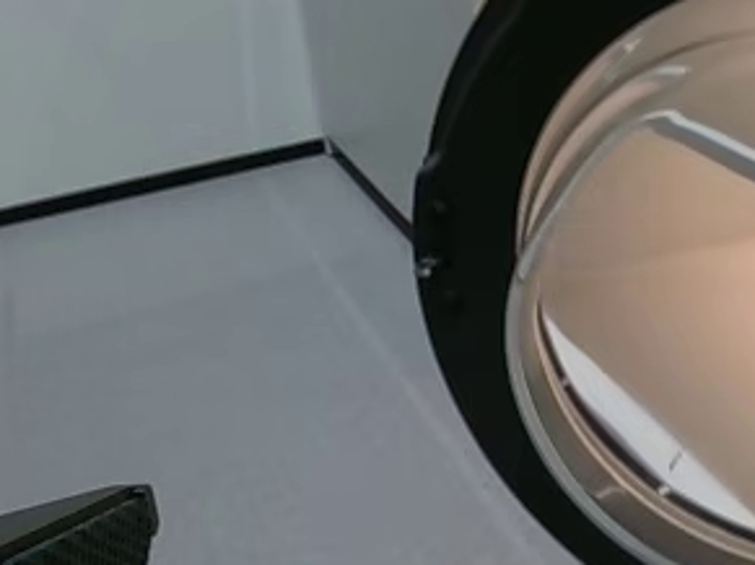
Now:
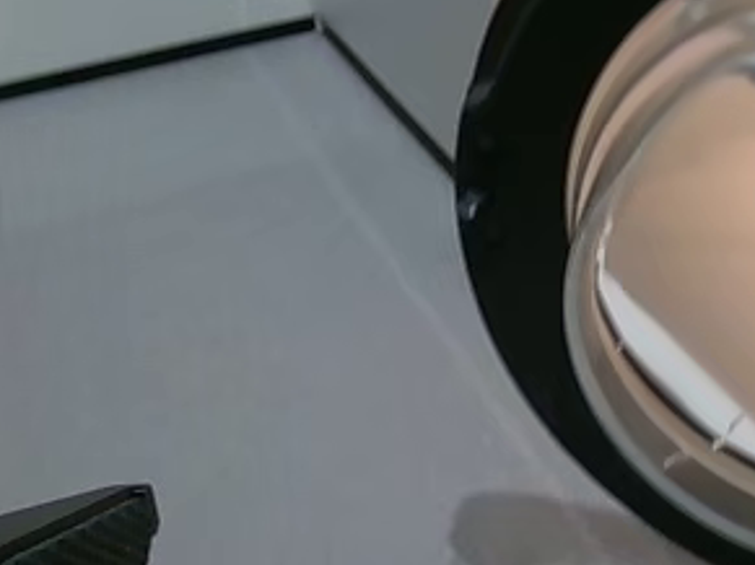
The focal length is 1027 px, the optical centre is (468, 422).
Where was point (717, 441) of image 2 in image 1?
[663, 488]
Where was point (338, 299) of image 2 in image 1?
[335, 396]
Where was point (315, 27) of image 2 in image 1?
[325, 149]
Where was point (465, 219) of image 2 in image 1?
[422, 279]
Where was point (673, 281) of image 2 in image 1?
[612, 325]
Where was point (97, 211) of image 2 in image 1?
[107, 318]
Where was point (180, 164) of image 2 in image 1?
[190, 275]
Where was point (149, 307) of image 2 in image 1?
[151, 406]
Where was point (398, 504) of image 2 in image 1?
out of view
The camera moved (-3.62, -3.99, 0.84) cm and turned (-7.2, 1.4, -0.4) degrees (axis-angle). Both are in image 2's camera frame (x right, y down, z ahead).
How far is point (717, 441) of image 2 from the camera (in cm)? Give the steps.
Match in image 1: (663, 488)
Lens distortion: small
With the camera's turn undone = (663, 488) rotated by (7.2, -1.4, 0.4) degrees = (637, 360)
Parallax in y = 360 - 441 = -81 px
Pixels from centre = 360 - 422 = -62 px
Depth = (focal length * move down - pixels from centre * move ahead) / parallax = (1027 * (-3.99) - (-62) * 0.84) / (-81) = (-4097.73 - (-52.08)) / (-81) = -4045.65 / (-81) = 49.9 cm
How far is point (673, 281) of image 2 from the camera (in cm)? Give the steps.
Match in image 1: (612, 325)
Lens distortion: small
With the camera's turn undone = (612, 325) rotated by (7.2, -1.4, 0.4) degrees = (590, 194)
Parallax in y = 194 - 281 = -87 px
Pixels from centre = 194 - 422 = -228 px
Depth = (focal length * move down - pixels from centre * move ahead) / parallax = (1027 * (-3.99) - (-228) * 0.84) / (-87) = (-4097.73 - (-191.52)) / (-87) = -3906.21 / (-87) = 44.9 cm
